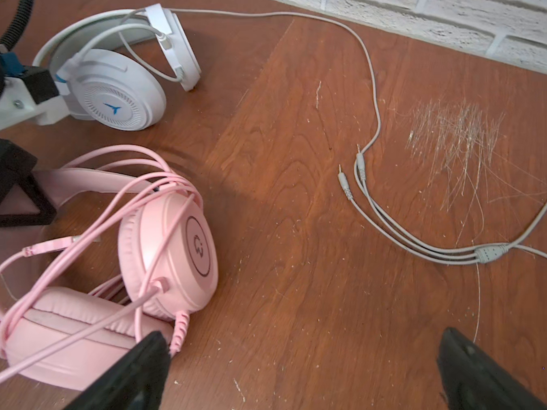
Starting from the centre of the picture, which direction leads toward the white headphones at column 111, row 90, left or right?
left
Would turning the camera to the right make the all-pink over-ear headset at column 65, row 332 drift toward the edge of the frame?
yes
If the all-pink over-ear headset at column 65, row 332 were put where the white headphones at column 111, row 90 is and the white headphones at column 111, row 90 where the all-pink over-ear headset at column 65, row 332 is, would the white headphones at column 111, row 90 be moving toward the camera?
yes
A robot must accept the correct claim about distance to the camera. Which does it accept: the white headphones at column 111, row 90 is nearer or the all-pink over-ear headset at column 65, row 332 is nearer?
the all-pink over-ear headset is nearer
